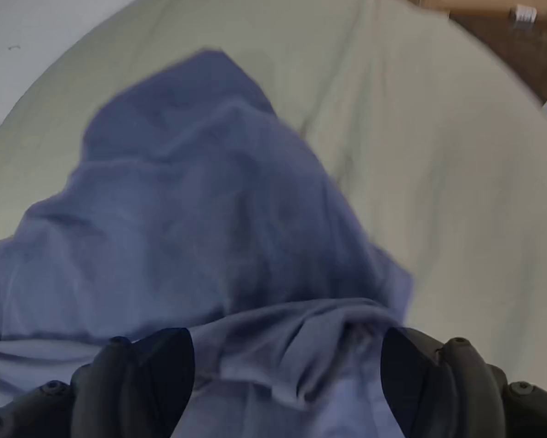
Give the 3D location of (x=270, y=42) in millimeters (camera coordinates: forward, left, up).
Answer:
(216, 4, 171)

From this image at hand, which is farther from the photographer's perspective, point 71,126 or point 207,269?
point 71,126

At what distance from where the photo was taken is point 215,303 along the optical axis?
0.174 meters

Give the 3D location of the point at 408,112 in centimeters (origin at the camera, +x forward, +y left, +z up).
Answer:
(15.5, -9.3, 7.4)

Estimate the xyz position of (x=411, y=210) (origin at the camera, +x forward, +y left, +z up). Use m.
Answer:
(0.135, -0.078, 0.005)

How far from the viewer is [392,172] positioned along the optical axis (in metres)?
0.145

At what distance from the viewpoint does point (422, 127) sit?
0.149 metres

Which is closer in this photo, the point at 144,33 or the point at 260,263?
the point at 260,263

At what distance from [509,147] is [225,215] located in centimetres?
21.7

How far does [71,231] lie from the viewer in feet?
0.724

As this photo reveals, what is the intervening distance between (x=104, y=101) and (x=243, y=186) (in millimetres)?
248

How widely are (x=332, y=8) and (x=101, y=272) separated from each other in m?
0.355

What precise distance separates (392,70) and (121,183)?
0.262 meters

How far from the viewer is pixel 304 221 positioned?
148 mm

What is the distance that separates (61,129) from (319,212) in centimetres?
39.3

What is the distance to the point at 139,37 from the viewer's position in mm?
323

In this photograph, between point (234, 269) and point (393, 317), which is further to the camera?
point (234, 269)

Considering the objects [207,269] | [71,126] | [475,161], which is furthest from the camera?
[71,126]

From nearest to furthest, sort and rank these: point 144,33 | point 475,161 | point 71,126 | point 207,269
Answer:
point 475,161 < point 207,269 < point 71,126 < point 144,33

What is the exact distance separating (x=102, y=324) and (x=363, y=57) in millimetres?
321

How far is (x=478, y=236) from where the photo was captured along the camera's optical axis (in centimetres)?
11.9

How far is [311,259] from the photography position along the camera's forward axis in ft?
0.481

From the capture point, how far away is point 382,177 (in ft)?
0.478
